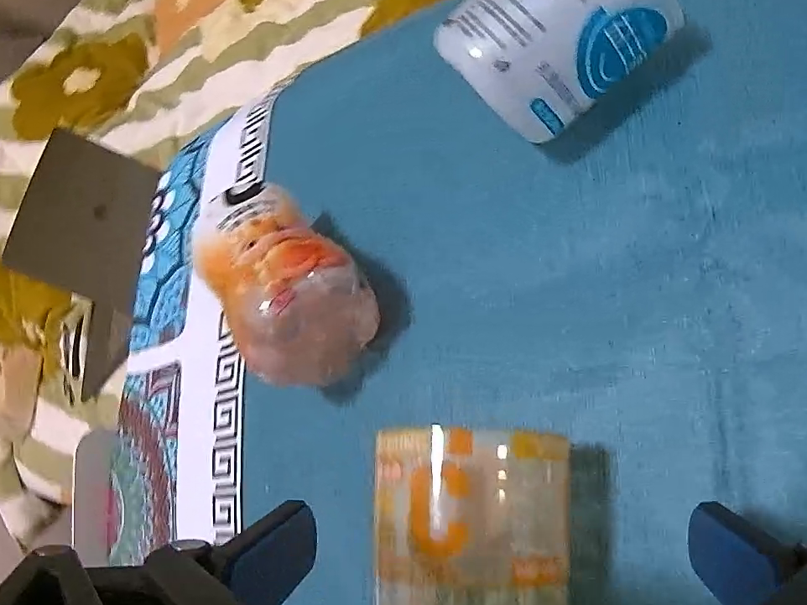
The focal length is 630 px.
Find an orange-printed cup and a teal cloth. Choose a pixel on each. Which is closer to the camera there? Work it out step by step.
Orange-printed cup: pixel (471, 509), depth ≈ 15.8 cm
Teal cloth: pixel (774, 327), depth ≈ 18.2 cm
Comparison: 15.8 < 18.2
Answer: orange-printed cup
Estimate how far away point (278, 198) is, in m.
0.260
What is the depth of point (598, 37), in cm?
18.6
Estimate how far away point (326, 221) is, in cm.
29.3
